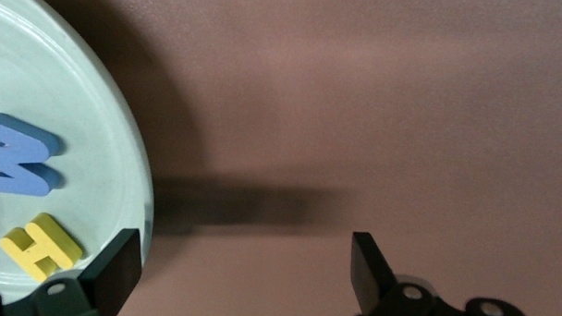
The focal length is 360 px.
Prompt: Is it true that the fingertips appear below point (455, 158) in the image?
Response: yes

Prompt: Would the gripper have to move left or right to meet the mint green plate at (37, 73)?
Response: left

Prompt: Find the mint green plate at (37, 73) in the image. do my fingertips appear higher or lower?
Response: lower

